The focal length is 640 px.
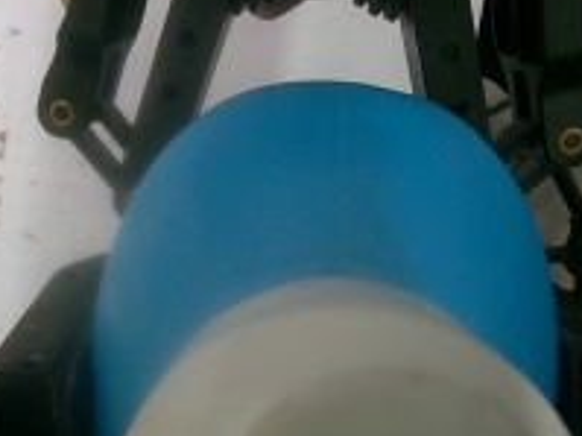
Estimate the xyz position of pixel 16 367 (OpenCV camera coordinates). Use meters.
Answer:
(-0.032, 0.017, 0.070)

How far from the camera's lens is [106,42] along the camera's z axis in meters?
0.119

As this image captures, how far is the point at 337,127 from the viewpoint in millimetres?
79

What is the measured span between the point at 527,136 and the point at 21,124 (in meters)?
0.259

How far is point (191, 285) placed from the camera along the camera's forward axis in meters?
0.072

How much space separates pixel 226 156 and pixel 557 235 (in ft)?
3.030

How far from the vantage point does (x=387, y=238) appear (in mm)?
72

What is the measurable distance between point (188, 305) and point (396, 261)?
0.078 ft

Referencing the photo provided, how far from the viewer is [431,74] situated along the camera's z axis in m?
0.119

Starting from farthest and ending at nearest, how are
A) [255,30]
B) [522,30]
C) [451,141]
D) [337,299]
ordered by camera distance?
1. [255,30]
2. [522,30]
3. [451,141]
4. [337,299]

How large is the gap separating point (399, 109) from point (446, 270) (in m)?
0.022

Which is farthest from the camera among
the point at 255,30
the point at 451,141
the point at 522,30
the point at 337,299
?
the point at 255,30

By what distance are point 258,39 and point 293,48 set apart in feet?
0.058

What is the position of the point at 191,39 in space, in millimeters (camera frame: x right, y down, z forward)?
(-19, -33, 119)

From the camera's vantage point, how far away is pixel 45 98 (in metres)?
0.121

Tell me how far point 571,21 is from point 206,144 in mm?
73

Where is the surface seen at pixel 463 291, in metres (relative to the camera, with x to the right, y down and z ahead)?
(0.019, 0.008, 0.072)

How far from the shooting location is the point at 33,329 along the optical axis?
7.9 centimetres

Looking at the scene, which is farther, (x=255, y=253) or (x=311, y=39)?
(x=311, y=39)

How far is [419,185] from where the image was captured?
0.076 meters

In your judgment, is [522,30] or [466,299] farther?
[522,30]

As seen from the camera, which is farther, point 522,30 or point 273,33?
point 273,33

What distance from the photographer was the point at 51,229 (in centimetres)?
31.6
